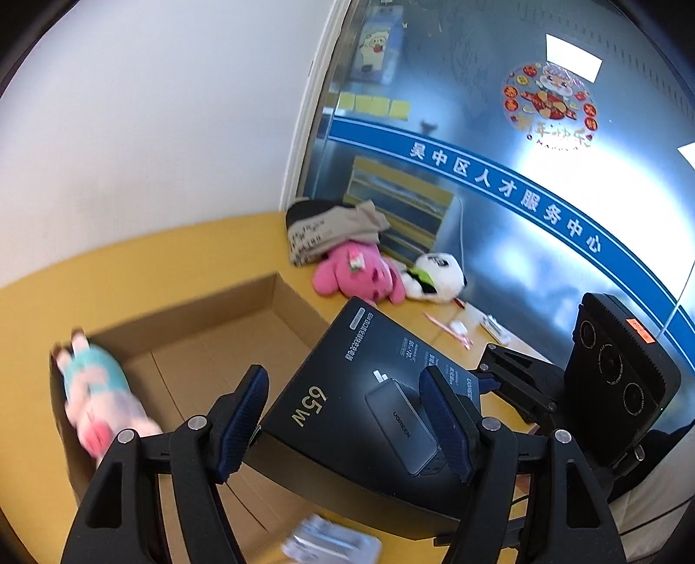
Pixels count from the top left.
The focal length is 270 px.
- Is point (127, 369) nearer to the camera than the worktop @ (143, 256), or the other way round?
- point (127, 369)
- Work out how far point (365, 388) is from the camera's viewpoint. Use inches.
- 4.3 in
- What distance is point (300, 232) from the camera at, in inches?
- 29.5 in
